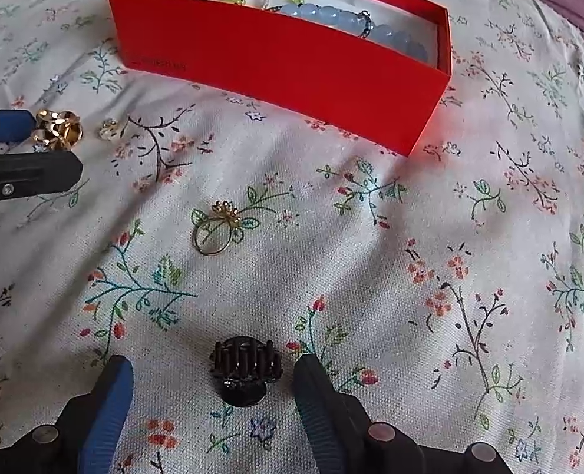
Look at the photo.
Depth reading at the point at (316, 370)? Give it in centimeters. Format: JSON
Answer: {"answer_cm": 10.7}
Which of these is closer to the viewer: the point at (68, 409) or the point at (263, 25)? Format: JSON
Answer: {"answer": "point at (68, 409)"}
What's the distance from my viewpoint to the point at (52, 149)? Give it in centimeters. Format: JSON
Answer: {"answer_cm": 15.1}
nearer the camera? the point at (365, 10) or the point at (431, 209)
Format: JSON
Answer: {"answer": "point at (431, 209)"}
What is the depth value of the point at (354, 192)? Give it in centimeters. Format: JSON
Answer: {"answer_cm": 16.2}
what is distance between the point at (354, 192) and the point at (52, 149)
Give it in centimeters. Format: JSON
Answer: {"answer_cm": 15.0}
